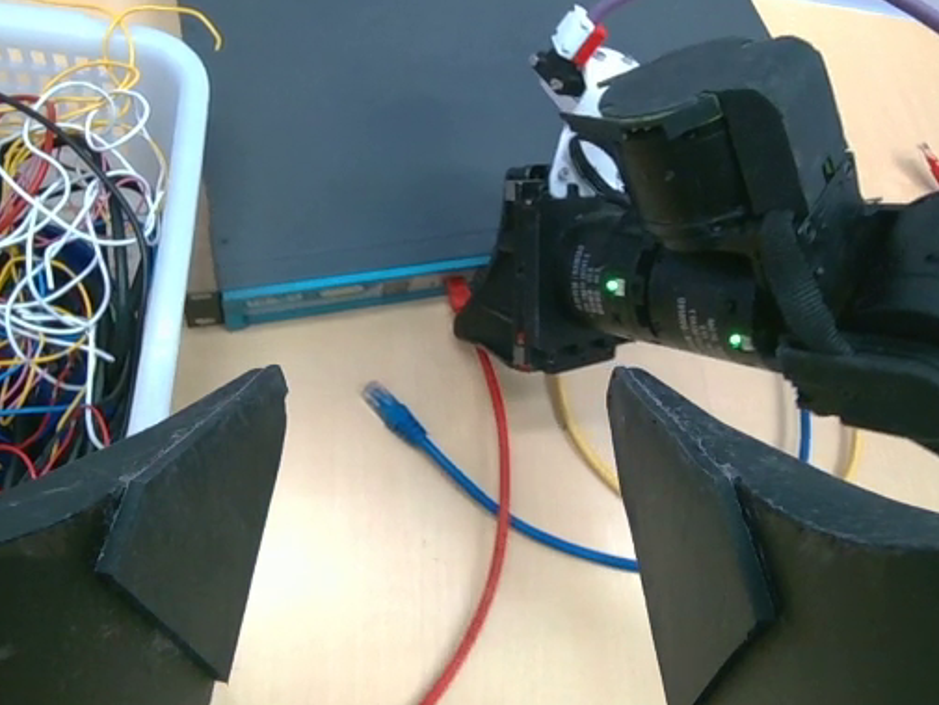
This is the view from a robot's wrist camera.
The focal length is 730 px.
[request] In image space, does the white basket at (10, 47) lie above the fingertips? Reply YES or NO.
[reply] YES
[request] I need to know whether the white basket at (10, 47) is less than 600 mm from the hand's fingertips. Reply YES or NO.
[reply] YES
